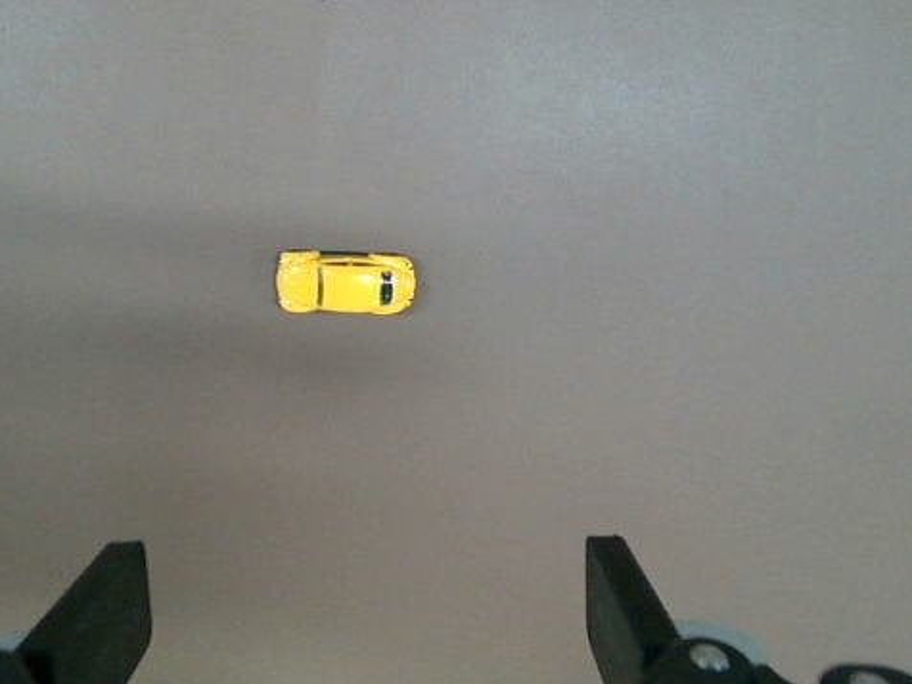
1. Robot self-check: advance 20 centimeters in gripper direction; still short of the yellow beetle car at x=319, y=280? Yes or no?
Yes
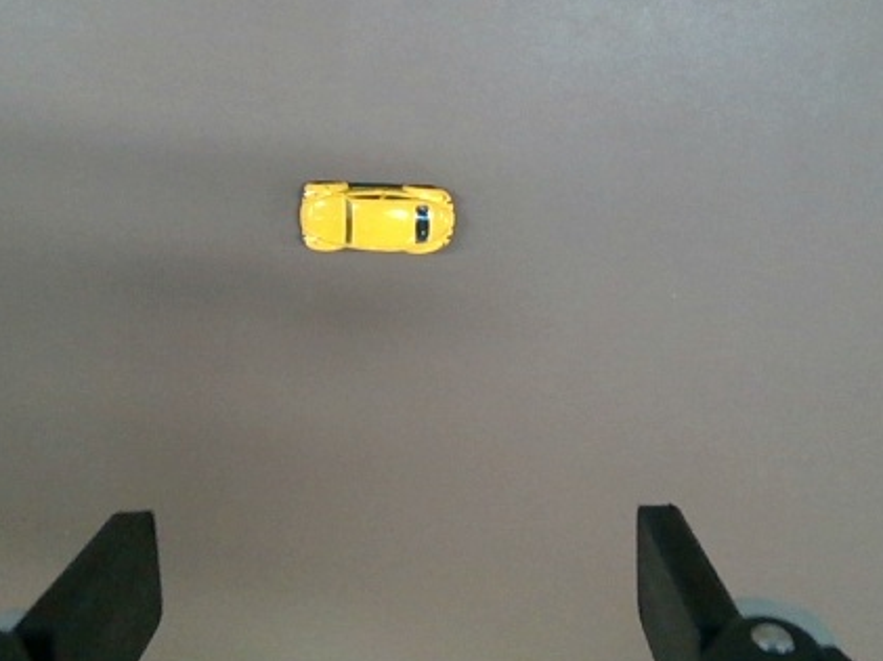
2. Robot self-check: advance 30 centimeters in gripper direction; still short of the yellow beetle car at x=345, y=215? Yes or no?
Yes
